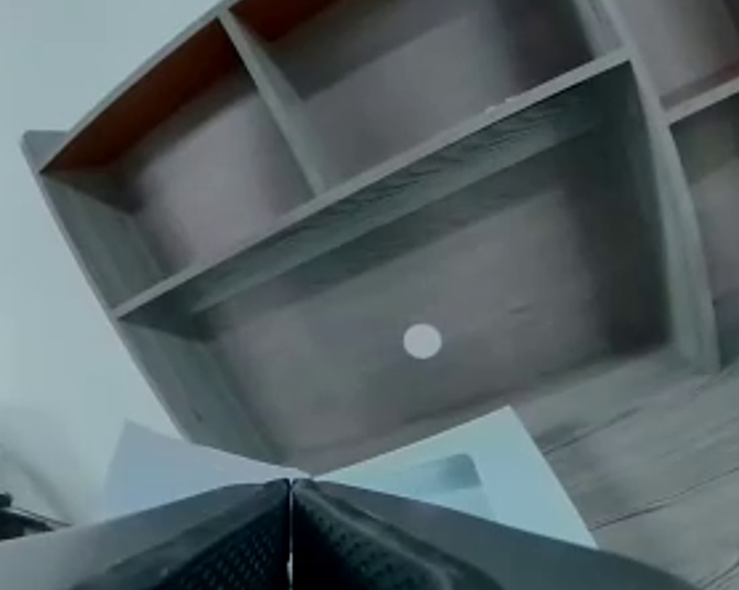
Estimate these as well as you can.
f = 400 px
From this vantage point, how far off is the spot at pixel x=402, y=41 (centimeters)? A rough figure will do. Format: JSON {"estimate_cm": 43}
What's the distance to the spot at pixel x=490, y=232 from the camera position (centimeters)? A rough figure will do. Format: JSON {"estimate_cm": 49}
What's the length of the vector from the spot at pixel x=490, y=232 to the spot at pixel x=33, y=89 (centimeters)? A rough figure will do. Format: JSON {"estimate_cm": 74}
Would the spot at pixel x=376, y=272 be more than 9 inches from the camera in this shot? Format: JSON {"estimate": true}
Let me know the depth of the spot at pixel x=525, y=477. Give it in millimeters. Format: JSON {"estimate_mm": 330}
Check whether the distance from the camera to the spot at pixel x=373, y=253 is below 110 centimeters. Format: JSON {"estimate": true}
